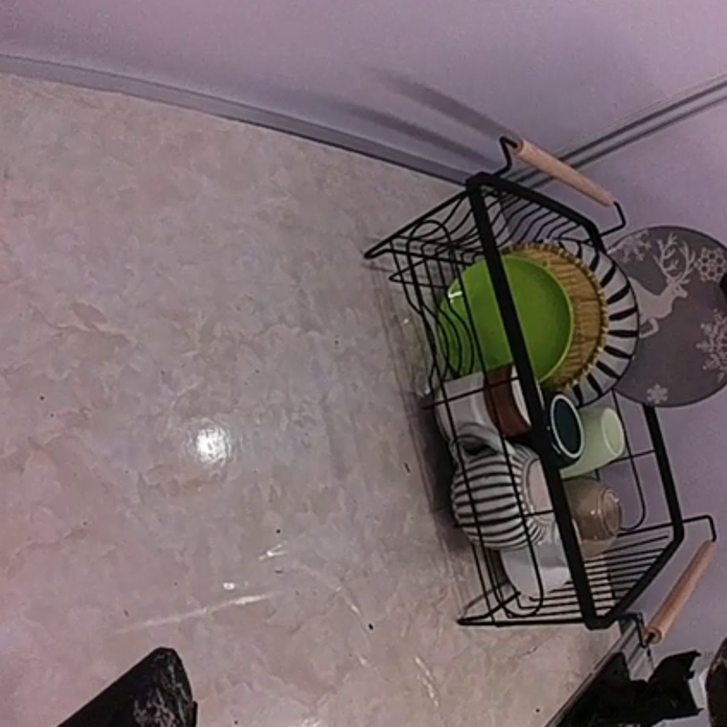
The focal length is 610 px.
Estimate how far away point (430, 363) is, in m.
0.657
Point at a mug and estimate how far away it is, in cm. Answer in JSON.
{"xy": [500, 500], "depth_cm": 53.8}
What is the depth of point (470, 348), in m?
0.652
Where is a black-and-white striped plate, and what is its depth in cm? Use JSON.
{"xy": [623, 325], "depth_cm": 65.8}
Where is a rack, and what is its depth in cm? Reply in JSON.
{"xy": [425, 256], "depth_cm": 67.9}
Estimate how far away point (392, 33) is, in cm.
51.5
